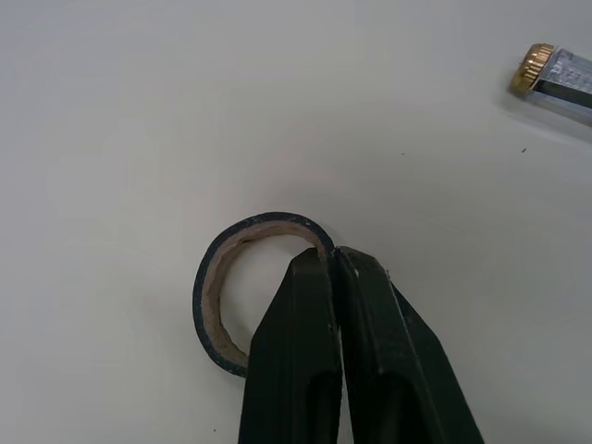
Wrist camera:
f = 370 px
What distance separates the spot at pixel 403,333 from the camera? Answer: 2.5 in.
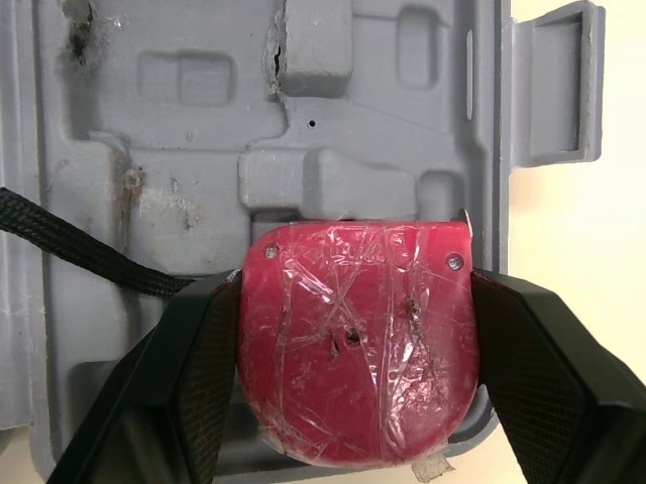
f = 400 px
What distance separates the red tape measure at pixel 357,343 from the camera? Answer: 3.5 in.
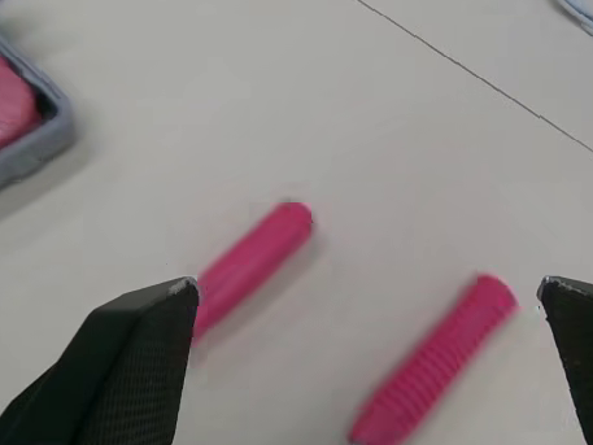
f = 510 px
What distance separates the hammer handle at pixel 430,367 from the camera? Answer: 8.0 in.
